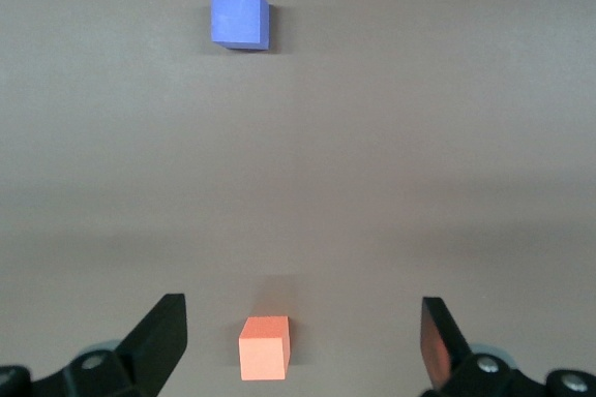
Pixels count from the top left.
Turn the image a quarter turn counterclockwise. Which of the orange block at pixel (x=265, y=335) or the blue block at pixel (x=240, y=12) would then be further left?
the blue block
Rotating the picture 90 degrees counterclockwise, which would sit farther right, the orange block at pixel (x=265, y=335) or the blue block at pixel (x=240, y=12)?
the orange block
